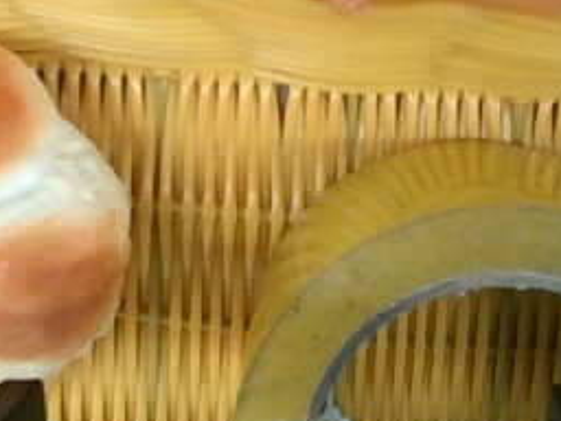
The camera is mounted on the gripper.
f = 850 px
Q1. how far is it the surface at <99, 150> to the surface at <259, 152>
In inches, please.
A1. Best guess: 1.5 inches.

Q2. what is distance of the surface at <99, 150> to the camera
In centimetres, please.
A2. That's 21.1 centimetres.

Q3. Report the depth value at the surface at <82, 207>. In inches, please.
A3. Its depth is about 7.0 inches.

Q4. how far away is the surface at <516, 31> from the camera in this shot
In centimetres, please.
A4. Around 15.6 centimetres.

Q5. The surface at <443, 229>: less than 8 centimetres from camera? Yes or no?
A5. no

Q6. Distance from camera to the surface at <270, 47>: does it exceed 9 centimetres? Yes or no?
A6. yes

